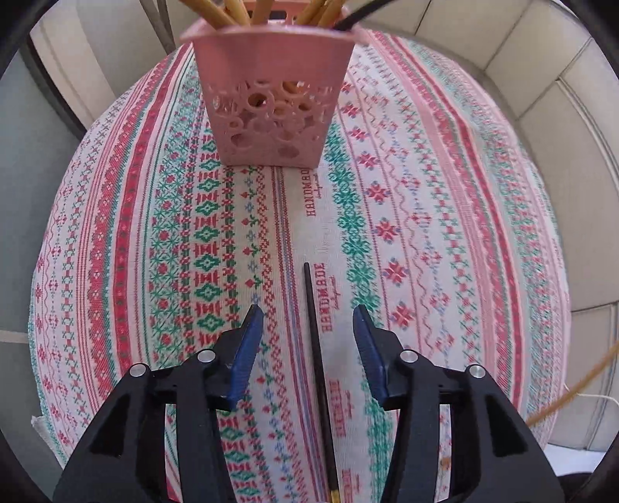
farthest of the tabletop at (445, 201) and the black chopstick at (315, 341): The tabletop
the point at (323, 63) z-depth: 3.1 inches
the point at (135, 335)/the point at (445, 289) closer to camera: The point at (135, 335)
more distant of the point at (453, 334) / the point at (397, 355): The point at (453, 334)
depth difference (the point at (361, 296) farther than the point at (242, 125)): 1.0 inches
distance between the tabletop at (445, 201) and the black chopstick at (315, 341): 5.8 inches
